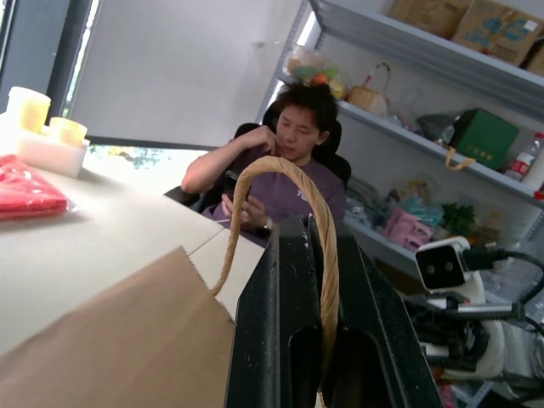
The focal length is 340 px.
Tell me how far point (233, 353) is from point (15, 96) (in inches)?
26.83

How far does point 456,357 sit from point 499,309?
4.9 cm

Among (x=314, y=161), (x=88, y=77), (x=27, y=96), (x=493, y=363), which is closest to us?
(x=493, y=363)

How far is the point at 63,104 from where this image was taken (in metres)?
0.871

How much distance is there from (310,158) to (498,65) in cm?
80.7

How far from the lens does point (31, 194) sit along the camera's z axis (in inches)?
18.09

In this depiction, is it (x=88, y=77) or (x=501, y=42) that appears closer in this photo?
(x=88, y=77)

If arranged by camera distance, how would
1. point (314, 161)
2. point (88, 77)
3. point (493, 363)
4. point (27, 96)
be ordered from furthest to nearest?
point (314, 161) > point (88, 77) > point (27, 96) > point (493, 363)

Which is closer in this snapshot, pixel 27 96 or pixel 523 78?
pixel 27 96

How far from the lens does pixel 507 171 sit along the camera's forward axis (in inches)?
54.33

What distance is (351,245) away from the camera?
7.4 centimetres

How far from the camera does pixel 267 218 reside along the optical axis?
1002 mm

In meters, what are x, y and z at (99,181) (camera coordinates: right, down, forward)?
(-0.341, -0.045, 0.662)

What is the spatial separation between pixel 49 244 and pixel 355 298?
46.6 centimetres

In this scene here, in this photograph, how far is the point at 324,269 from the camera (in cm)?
6.6

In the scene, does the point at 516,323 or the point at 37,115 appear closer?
the point at 516,323

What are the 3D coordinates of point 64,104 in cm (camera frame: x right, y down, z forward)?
(-54.4, -26.1, 87.3)

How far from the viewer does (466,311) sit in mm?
259

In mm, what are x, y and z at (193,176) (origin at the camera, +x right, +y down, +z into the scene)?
(-255, -91, 1097)

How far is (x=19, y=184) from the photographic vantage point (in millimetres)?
468

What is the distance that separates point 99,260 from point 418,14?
154.4 centimetres

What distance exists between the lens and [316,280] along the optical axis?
6.6cm

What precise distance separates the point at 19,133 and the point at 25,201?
7.61 inches
